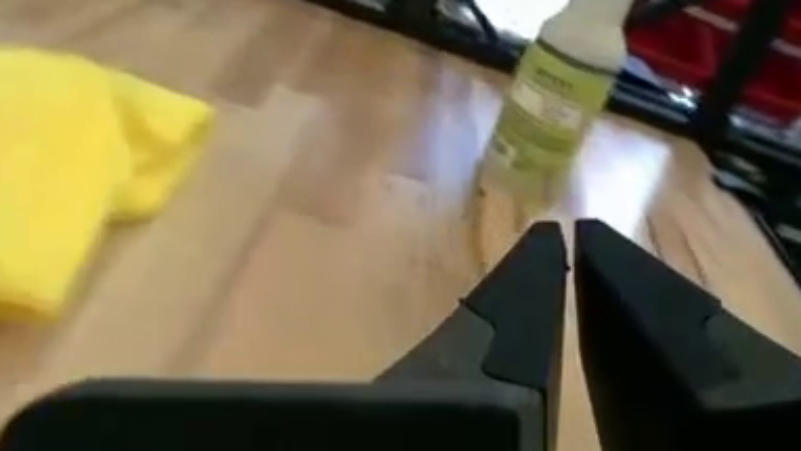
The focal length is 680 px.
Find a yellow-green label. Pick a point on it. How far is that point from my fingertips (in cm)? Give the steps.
Where the fingertips would meet: at (555, 251), depth ≈ 11.0 cm
Yellow-green label: at (558, 91), depth ≈ 47.2 cm
Ahead = object depth − fingertip depth = 47.2 − 11.0 = 36.2 cm
Right of the fingertips ≈ 3.6 cm
Down from the fingertips ≈ -4.7 cm
Total distance = √(ahead² + right² + down²) = √(36.2² + 3.6² + (-4.7)²) = 36.7 cm
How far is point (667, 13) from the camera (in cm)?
73.4
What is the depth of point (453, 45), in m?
0.75
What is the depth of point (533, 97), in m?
0.48
